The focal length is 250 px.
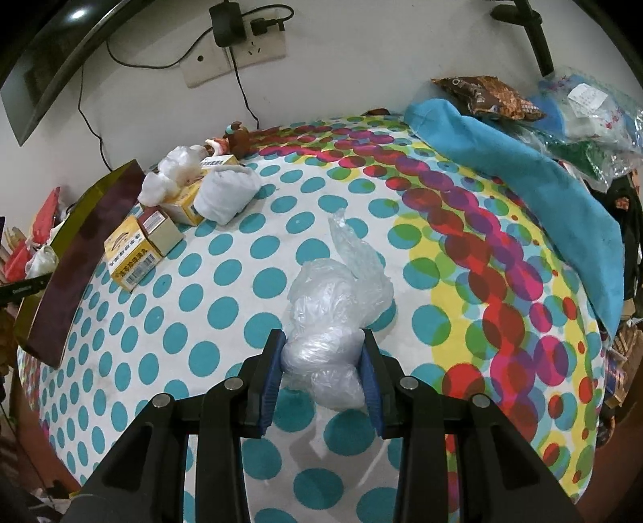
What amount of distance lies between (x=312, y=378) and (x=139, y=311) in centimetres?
17.1

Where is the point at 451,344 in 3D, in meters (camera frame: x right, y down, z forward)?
(0.071, 0.038, 0.119)

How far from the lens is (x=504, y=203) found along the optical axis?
17.2 centimetres

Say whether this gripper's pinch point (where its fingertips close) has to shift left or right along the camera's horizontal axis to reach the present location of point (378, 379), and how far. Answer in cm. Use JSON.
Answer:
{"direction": "right", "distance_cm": 1.9}

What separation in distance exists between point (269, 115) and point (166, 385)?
1.257 ft

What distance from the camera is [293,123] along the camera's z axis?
13.37 inches

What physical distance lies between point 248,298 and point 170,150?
414 mm

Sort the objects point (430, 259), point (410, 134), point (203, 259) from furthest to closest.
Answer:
point (410, 134) > point (203, 259) > point (430, 259)

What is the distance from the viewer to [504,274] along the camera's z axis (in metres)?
0.14

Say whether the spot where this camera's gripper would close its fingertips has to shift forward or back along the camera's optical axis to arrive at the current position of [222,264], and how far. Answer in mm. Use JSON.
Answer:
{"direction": "forward", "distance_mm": 54}

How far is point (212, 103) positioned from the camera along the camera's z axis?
1.006 ft

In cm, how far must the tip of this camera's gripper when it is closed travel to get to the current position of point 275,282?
5.6

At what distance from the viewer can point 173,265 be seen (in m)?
0.20

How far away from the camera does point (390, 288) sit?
123 mm

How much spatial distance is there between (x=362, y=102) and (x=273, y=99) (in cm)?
13.6

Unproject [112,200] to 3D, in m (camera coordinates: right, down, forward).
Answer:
(-0.301, -0.106, 0.253)

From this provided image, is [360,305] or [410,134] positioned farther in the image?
[410,134]

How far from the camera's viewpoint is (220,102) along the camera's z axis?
30.6 centimetres

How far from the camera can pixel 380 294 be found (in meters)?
0.12

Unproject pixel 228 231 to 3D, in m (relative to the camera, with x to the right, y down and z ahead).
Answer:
(-0.080, -0.037, 0.205)

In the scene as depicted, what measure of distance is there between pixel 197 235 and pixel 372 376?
20.0cm

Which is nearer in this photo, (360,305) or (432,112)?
(360,305)

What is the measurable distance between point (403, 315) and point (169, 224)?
0.21 metres

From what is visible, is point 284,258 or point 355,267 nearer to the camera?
point 355,267

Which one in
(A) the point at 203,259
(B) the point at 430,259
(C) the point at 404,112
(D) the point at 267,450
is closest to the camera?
(D) the point at 267,450

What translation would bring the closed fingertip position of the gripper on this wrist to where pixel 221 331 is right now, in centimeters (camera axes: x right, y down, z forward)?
(-6.5, 0.1, 1.9)

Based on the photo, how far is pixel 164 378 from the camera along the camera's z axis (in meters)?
0.13
